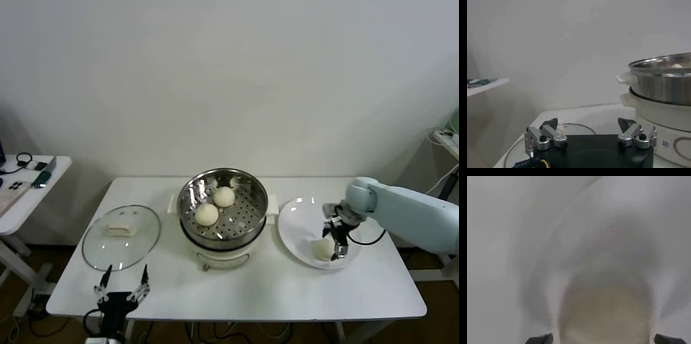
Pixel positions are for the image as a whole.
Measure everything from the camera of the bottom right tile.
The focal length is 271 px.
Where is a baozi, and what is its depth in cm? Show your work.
Location: (604, 320)
Opposite edges: (558, 315), (654, 317)
Apparent size = √((654 - 558)² + (317 - 315)²) = 96 px
Physical size ≈ 8.9 cm
Depth = focal length · physical size / apparent size = 271 · 8.9 / 96 = 25.1 cm
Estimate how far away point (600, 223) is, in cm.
24.0
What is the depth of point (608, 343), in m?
0.251
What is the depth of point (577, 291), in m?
0.246
